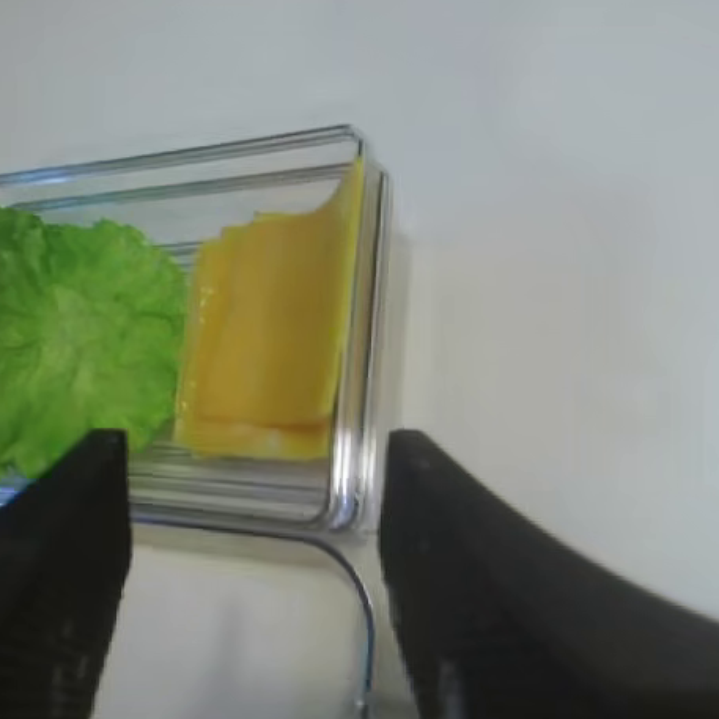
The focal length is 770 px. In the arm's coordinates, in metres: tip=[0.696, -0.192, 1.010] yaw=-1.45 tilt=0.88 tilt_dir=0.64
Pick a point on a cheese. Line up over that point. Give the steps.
Cheese: at (269, 335)
Where the gripper would land: (511, 557)
Error right in the picture ≈ -0.069 m
Error up in the picture ≈ 0.078 m
Picture right, in the arm's axes = (cos(yaw), sin(yaw)) = (cos(-1.45), sin(-1.45)) = (0.121, -0.993)
Picture up, in the arm's axes = (-sin(yaw), cos(yaw)) = (0.993, 0.121)
Move = error right × picture right + error up × picture up = -0.069 × (0.121, -0.993) + 0.078 × (0.993, 0.121) = (0.069, 0.078) m
Goal = tip + move = (0.696, -0.192) + (0.069, 0.078) = (0.765, -0.114) m
Distance to move = √(0.069² + 0.078²) = 0.104 m
Lined up already (within 0.02 m)? 0.104 ≥ 0.02, so no
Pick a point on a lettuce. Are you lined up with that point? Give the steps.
Lettuce: at (25, 335)
Where the gripper would land: (511, 557)
Error right in the picture ≈ -0.189 m
Error up in the picture ≈ 0.096 m
Picture right, in the arm's axes = (cos(yaw), sin(yaw)) = (cos(-1.45), sin(-1.45)) = (0.121, -0.993)
Picture up, in the arm's axes = (-sin(yaw), cos(yaw)) = (0.993, 0.121)
Move = error right × picture right + error up × picture up = -0.189 × (0.121, -0.993) + 0.096 × (0.993, 0.121) = (0.072, 0.199) m
Goal = tip + move = (0.696, -0.192) + (0.072, 0.199) = (0.768, 0.007) m
Distance to move = √(0.072² + 0.199²) = 0.212 m
Lined up (within 0.02 m)? 0.212 ≥ 0.02, so no
